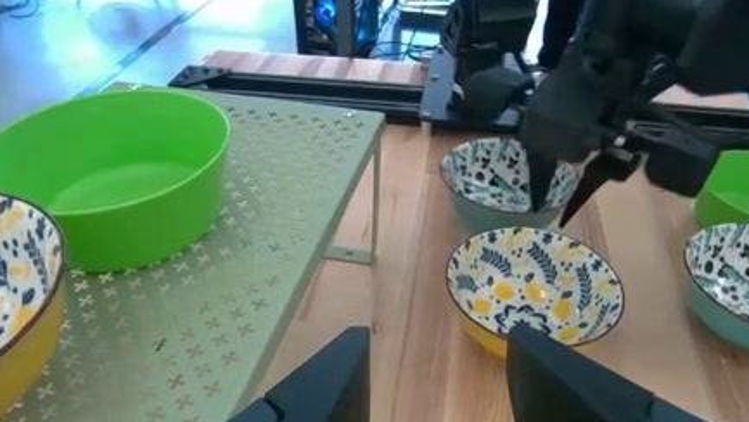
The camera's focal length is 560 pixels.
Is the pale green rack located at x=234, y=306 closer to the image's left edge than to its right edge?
Yes
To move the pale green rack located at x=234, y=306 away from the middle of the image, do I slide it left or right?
Left
